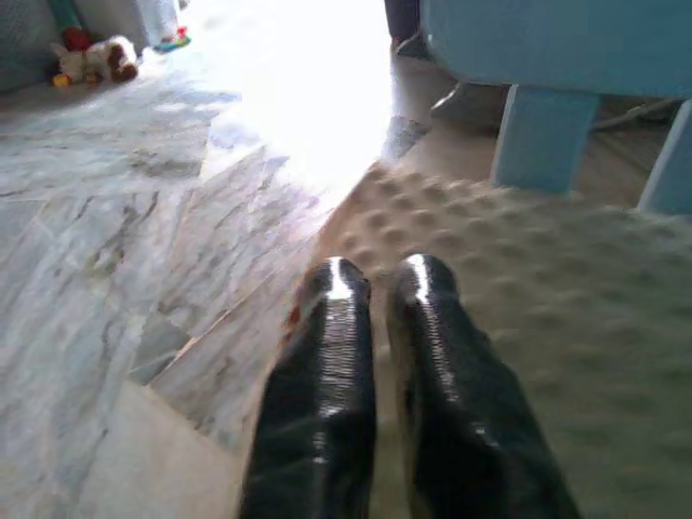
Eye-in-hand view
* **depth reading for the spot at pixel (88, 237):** 89.6 cm
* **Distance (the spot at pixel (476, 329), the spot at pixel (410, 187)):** 19.0 cm
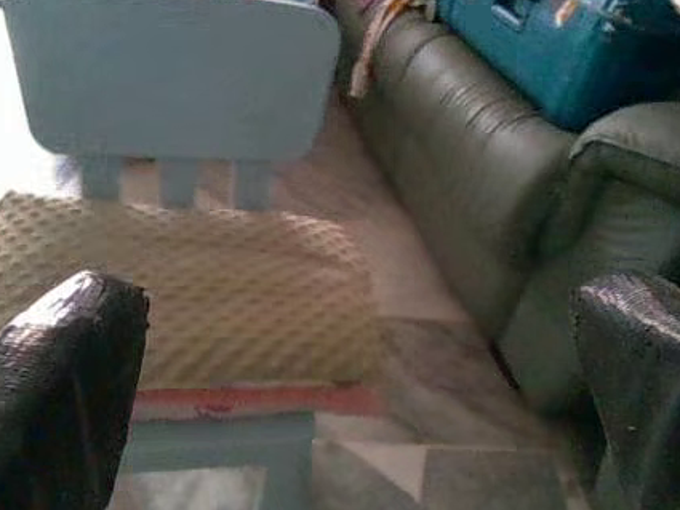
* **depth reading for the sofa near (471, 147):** 118.7 cm
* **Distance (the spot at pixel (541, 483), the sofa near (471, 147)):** 58.5 cm
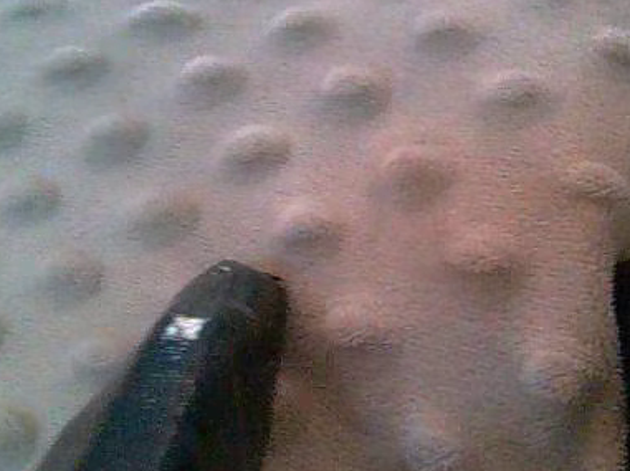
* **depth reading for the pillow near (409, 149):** 10.8 cm
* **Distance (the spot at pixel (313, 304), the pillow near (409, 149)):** 3.0 cm
